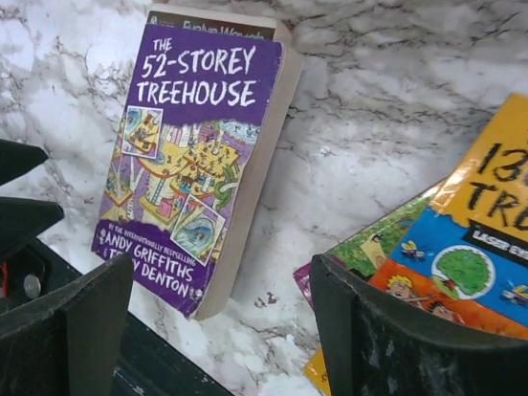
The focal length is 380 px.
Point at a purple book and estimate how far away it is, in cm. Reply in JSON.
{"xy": [203, 86], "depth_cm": 26.5}
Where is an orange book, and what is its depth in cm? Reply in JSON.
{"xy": [464, 264], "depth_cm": 19.5}
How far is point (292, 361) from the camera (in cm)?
29.2
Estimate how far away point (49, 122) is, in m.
0.421
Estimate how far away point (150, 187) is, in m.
0.294
